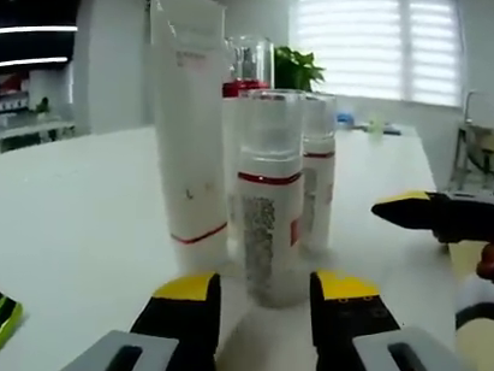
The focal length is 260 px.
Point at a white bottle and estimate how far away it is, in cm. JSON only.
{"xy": [268, 187], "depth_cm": 11.8}
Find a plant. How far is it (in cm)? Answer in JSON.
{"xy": [298, 72], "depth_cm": 92.6}
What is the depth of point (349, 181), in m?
0.381
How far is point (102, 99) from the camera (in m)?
2.269
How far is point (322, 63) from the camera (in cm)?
226.9
